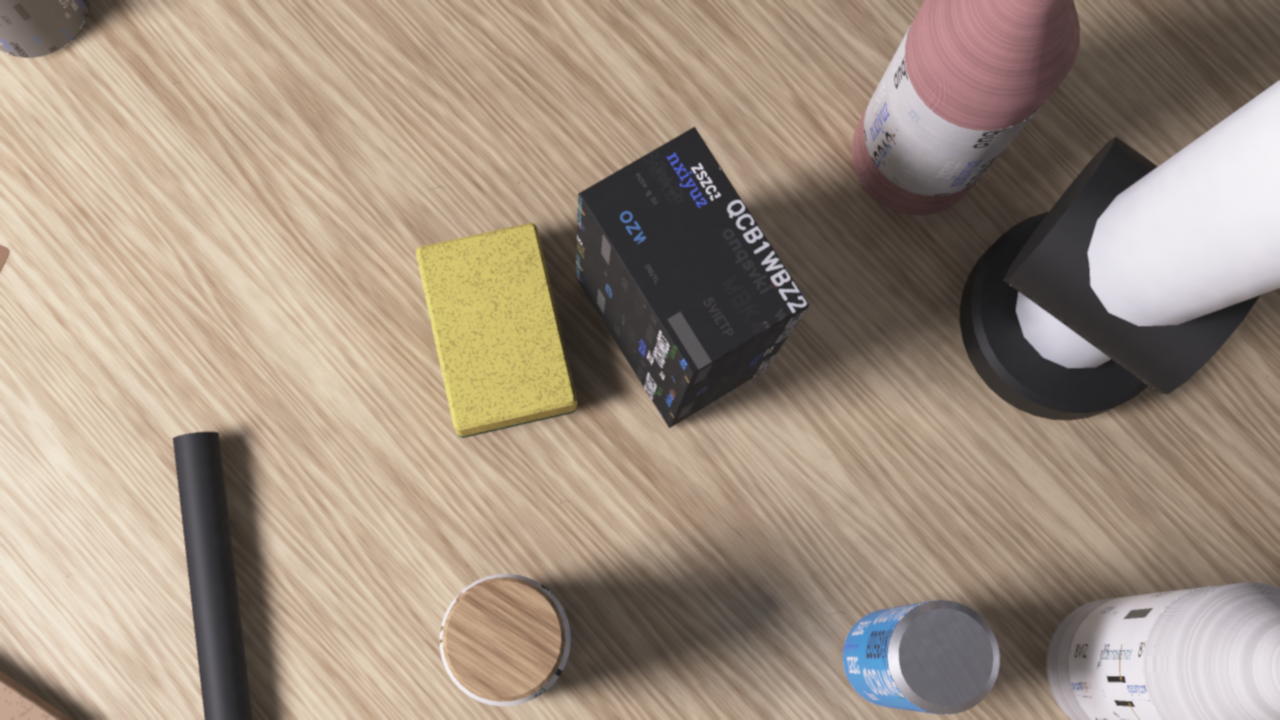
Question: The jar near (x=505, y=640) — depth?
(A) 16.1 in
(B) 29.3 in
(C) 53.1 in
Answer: (B)

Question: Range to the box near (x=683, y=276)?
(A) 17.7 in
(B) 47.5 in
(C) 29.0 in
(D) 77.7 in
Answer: (C)

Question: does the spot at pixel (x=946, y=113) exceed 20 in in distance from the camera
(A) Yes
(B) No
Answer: (A)

